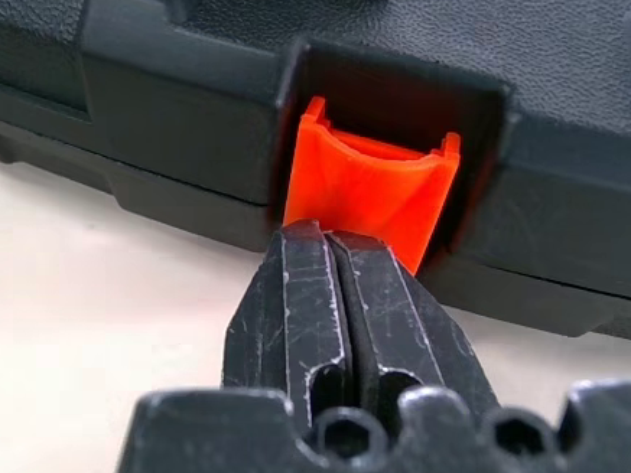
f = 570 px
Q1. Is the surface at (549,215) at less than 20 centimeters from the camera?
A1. Yes

